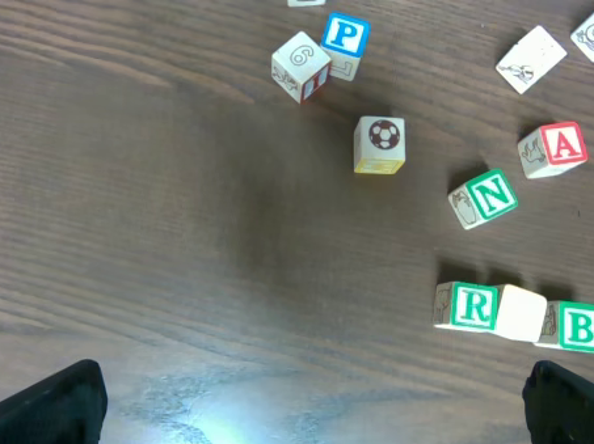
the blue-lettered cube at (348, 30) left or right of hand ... right
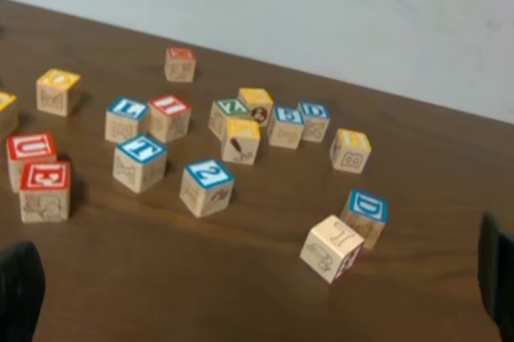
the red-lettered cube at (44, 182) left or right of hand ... left
